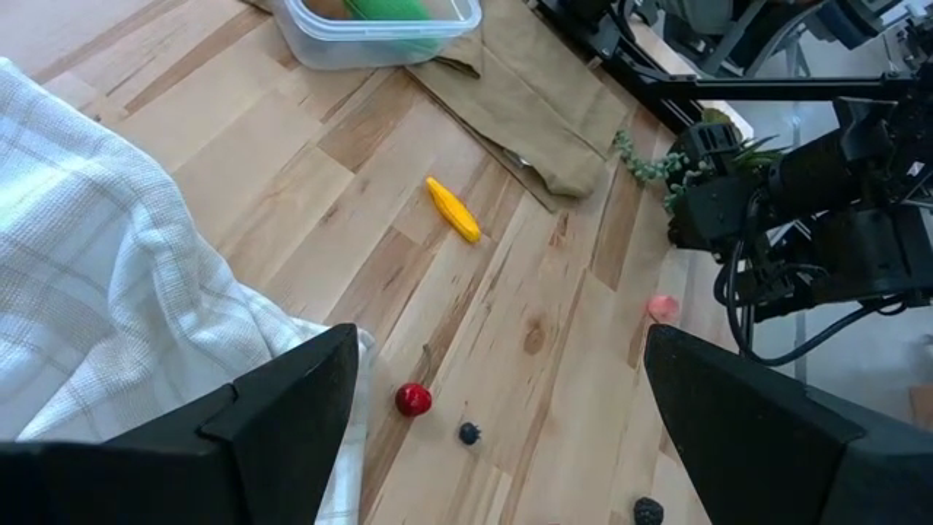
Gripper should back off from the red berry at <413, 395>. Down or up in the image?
up

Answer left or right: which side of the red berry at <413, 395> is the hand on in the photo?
right

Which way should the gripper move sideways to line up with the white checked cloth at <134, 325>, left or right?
left

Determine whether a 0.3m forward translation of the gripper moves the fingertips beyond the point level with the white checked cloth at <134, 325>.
Yep.

